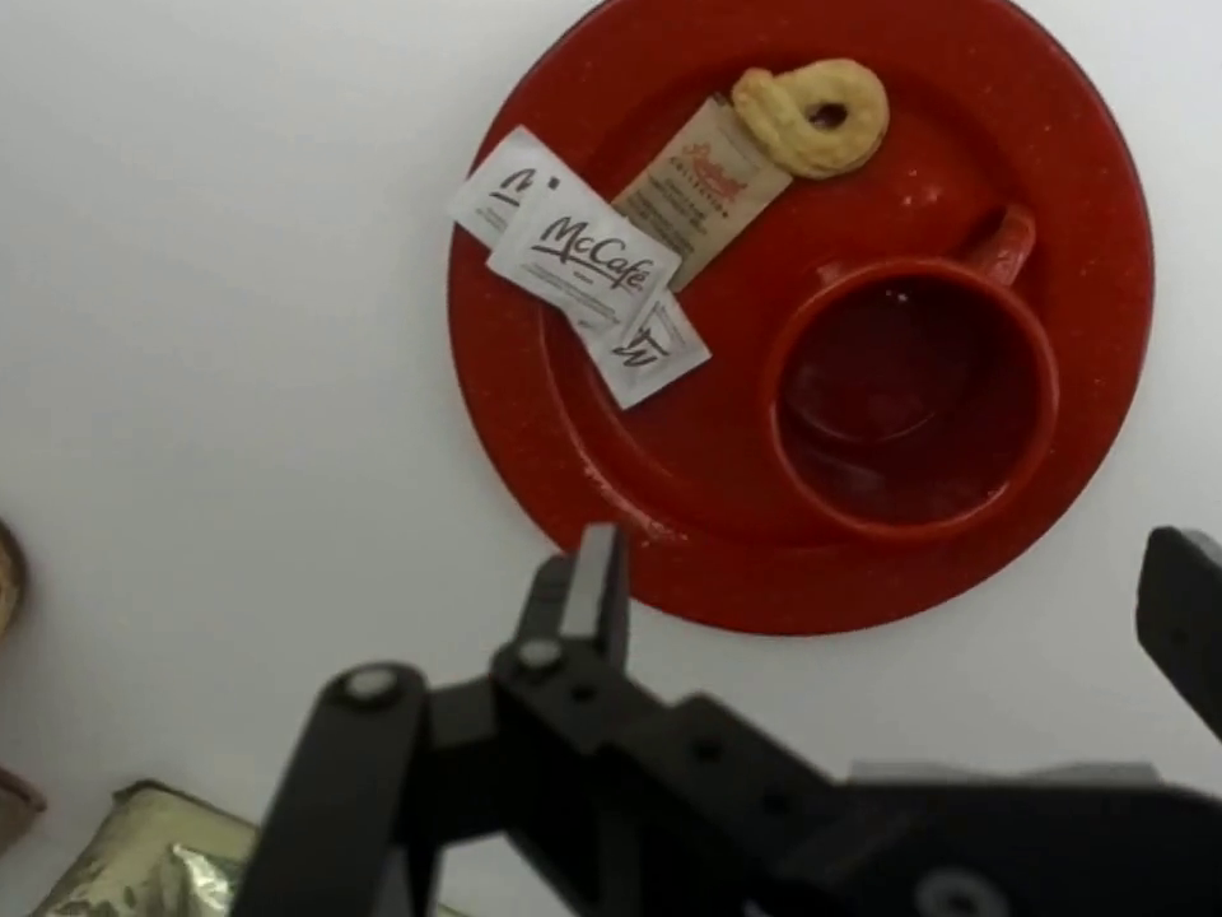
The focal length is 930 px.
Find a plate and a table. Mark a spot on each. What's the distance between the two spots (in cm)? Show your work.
Plate: at (500, 419), depth ≈ 37.8 cm
Table: at (206, 381), depth ≈ 39.2 cm
Gap across the image ≈ 12.8 cm
Depth gap = 39.2 - 37.8 = 1.4 cm
Total distance = √(gap across the image² + depth gap²) = √(12.8² + 1.4²) = 12.9 cm
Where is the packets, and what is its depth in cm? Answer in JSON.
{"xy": [586, 255], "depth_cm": 35.7}
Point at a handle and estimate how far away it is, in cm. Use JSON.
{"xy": [1007, 242], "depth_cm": 29.8}
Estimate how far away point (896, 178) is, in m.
0.352
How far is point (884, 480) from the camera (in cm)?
35.5
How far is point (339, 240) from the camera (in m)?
0.371
